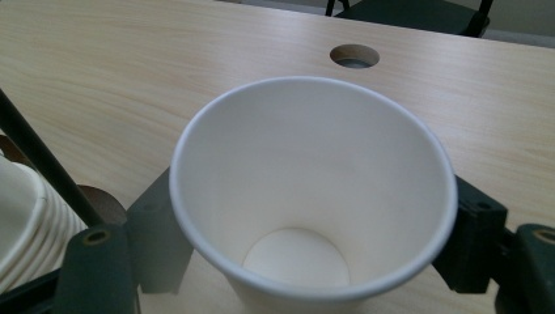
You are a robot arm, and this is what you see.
Operator: How far does point (41, 241) lie from the point of view of this shot? Answer in a sentence.
Robot: I'd say 10.9 cm.
Operator: Is a single paper cup in the frame?
Robot: Yes
Operator: Say how far point (96, 206) is from point (448, 131). Tell me briefly.
Robot: Close to 23.9 cm.
